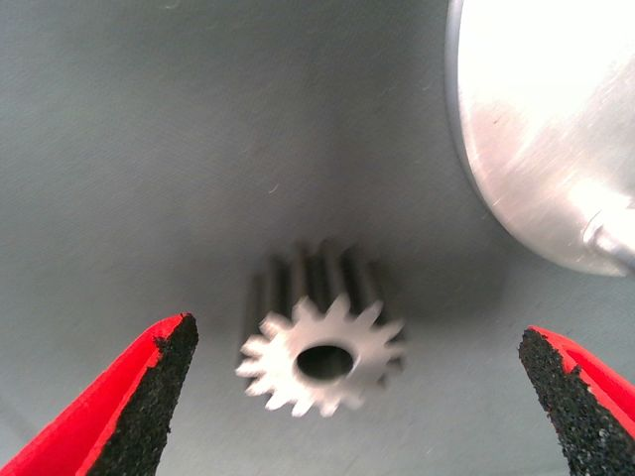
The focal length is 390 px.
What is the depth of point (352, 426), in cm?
15.4
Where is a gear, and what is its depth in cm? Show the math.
Location: (274, 352)
Edges: (246, 355), (401, 355)
Size in the image = 401 - 246 = 155 px
True size: about 3.7 cm
Depth = focal length * true size / size in the image = 390 * 3.7 / 155 = 9.3 cm
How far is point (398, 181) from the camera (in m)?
0.096
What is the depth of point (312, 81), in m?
0.082
